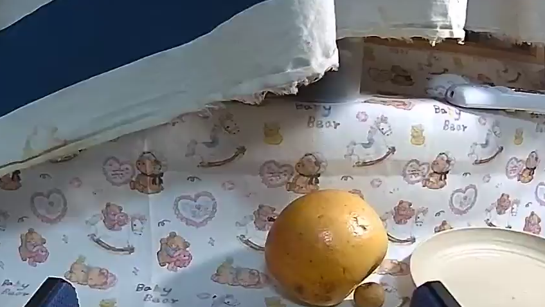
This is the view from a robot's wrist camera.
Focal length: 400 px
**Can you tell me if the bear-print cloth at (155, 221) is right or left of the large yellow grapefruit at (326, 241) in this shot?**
Left.

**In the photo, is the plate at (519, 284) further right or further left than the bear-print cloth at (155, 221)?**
Right.

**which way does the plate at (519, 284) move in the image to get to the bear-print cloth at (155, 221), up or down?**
Up.

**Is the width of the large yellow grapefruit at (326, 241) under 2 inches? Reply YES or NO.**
NO.

